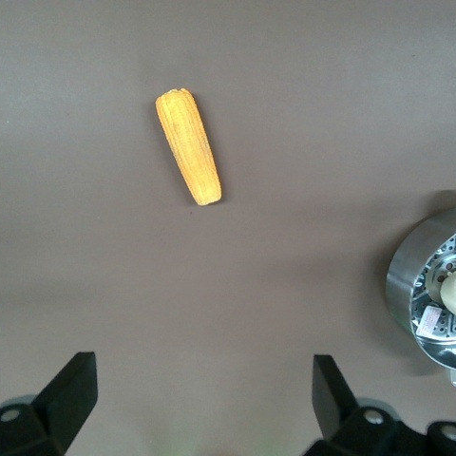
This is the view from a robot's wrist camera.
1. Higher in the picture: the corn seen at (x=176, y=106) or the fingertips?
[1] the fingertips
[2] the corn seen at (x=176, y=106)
2
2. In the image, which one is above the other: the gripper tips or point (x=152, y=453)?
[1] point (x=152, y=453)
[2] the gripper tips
2
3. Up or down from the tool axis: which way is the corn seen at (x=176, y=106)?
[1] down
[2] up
2
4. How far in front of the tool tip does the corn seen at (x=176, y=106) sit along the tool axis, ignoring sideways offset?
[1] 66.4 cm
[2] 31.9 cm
2
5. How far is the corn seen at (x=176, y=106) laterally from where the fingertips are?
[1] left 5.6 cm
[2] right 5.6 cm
1
